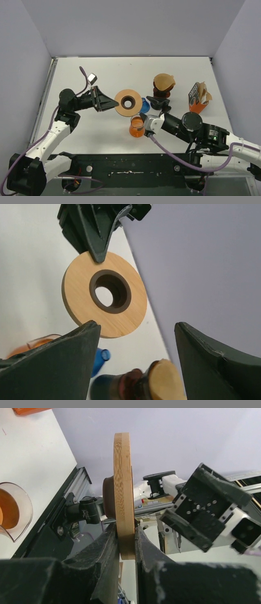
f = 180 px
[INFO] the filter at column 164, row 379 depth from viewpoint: 36.9 cm.
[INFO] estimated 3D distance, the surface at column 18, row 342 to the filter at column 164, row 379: 33.2 cm.
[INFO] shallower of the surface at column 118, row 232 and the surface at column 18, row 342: The surface at column 18, row 342.
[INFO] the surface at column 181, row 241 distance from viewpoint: 76.1 cm.
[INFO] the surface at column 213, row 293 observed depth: 68.0 cm.
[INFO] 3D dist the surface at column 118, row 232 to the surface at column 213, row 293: 54.9 cm.
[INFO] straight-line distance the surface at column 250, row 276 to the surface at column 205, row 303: 18.5 cm.
